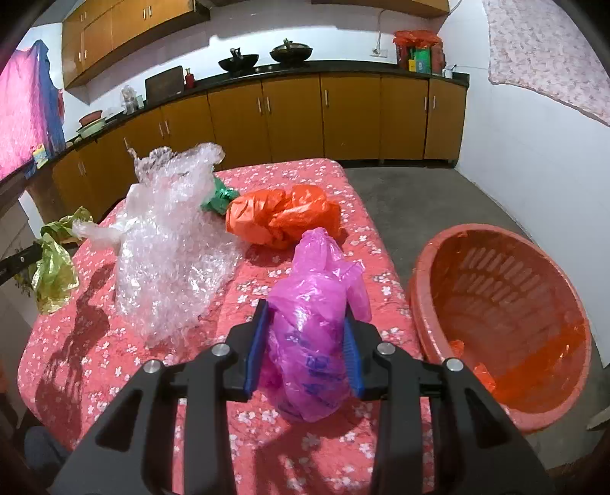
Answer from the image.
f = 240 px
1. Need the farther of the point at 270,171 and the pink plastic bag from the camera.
the point at 270,171
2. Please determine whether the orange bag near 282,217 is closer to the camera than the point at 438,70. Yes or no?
yes
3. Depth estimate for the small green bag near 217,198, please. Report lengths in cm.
28.2 centimetres
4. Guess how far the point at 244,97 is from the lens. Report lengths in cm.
126.0 centimetres
